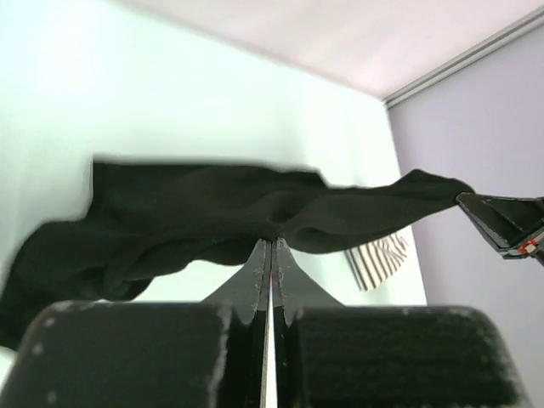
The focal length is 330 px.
Depth of point 478,175 from the viewer? Use centimeters. Round it.
=> 81 cm
Depth estimate for point 240,22, please. Use centimeters. Round it.
=> 62 cm
Given point 426,330 and point 512,204, return the one farther from the camera.
=> Point 512,204
